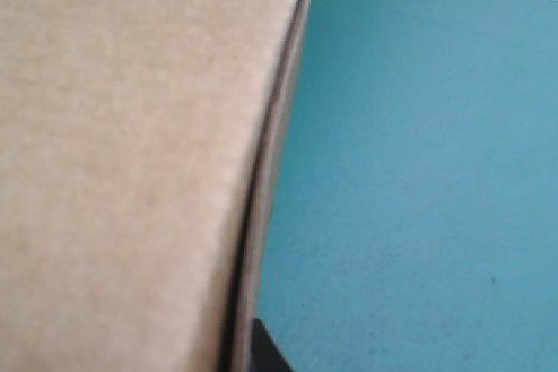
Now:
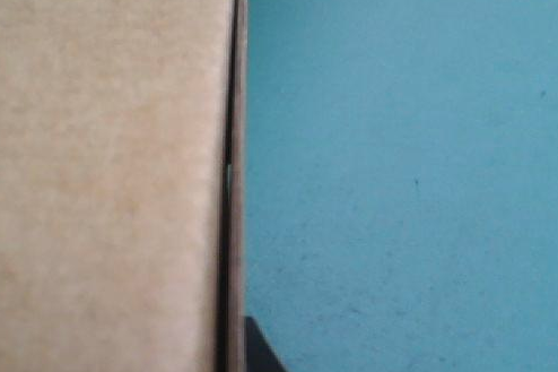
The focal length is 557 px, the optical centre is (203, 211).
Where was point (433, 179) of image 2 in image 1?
[513, 279]
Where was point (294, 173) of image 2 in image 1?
[362, 260]
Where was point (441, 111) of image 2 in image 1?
[520, 209]
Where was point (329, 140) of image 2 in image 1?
[400, 229]
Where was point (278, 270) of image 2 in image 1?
[343, 363]
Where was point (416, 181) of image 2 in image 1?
[495, 280]
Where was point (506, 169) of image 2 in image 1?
out of view
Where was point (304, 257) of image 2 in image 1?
[372, 351]
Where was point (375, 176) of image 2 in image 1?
[450, 271]
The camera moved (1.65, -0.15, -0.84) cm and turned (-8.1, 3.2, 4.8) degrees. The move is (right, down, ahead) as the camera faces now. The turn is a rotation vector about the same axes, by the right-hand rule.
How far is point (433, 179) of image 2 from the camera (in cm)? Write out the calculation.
Same point in image 1: (513, 279)
Lens distortion: small
With the camera's turn undone = (513, 279) rotated by (8.1, -3.2, -4.8) degrees = (474, 175)
Shift in x = 474 - 433 = 41 px
Pixels from centre = 474 - 203 = 271 px
Depth = (focal length · move right - pixels from centre · move ahead) / shift = (557 · 1.65 - 271 · (-0.84)) / 41 = (919.05 - (-227.64)) / 41 = 1146.69 / 41 = 28.0 cm
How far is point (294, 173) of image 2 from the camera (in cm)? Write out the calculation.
Same point in image 1: (362, 260)
Lens distortion: small
With the camera's turn undone = (362, 260) rotated by (8.1, -3.2, -4.8) degrees = (329, 169)
Shift in x = 329 - 294 = 35 px
Pixels from centre = 329 - 203 = 126 px
Depth = (focal length · move right - pixels from centre · move ahead) / shift = (557 · 1.65 - 126 · (-0.84)) / 35 = (919.05 - (-105.84)) / 35 = 1024.89 / 35 = 29.3 cm
